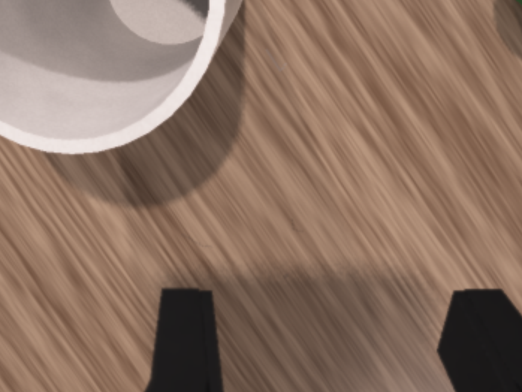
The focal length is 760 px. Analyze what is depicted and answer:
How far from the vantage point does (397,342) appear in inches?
10.62

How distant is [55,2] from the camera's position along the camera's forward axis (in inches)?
8.24

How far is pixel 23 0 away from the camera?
0.635ft

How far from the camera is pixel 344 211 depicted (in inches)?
10.18

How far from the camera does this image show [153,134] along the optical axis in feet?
0.850
